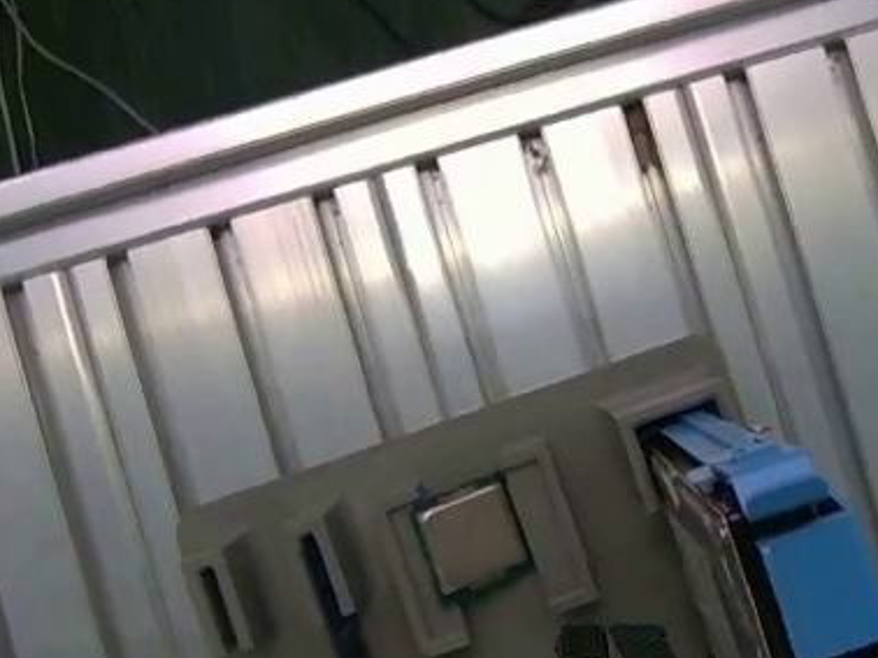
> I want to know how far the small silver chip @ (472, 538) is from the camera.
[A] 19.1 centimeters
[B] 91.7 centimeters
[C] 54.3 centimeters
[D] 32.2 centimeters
[D]
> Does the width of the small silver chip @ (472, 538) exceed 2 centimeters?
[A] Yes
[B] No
[A]
